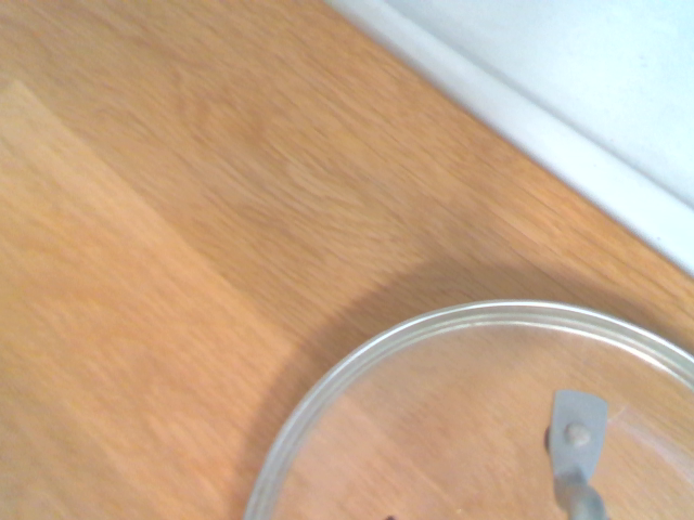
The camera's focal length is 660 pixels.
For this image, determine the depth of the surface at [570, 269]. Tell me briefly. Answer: Close to 21.8 centimetres.
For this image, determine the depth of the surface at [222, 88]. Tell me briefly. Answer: Close to 25.2 centimetres.
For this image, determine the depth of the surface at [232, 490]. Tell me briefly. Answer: Close to 20.5 centimetres.
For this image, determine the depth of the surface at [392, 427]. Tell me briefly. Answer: Close to 20.5 centimetres.
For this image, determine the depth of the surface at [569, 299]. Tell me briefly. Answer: Close to 21.5 centimetres.
